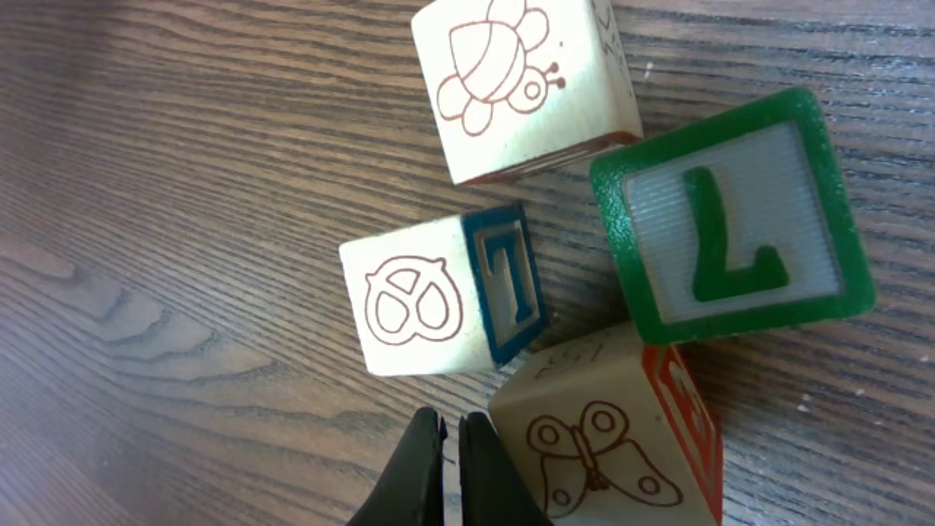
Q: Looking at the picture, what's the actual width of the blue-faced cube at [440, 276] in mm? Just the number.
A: 28
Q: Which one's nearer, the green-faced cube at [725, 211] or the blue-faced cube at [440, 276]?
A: green-faced cube
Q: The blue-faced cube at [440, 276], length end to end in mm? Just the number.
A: 40
